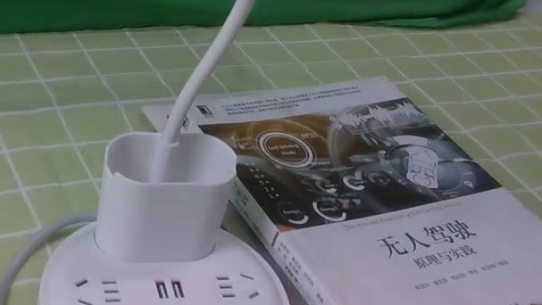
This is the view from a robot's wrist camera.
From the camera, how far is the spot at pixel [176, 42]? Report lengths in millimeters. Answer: 704 millimeters.
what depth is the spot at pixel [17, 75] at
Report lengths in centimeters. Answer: 60.9 centimeters.
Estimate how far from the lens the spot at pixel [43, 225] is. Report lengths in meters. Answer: 0.487 meters.
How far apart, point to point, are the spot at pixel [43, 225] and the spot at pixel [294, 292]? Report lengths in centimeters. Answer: 15.9 centimeters.
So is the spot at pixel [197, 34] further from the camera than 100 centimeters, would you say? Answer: No.
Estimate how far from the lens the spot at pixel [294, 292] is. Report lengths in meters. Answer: 0.465 meters.
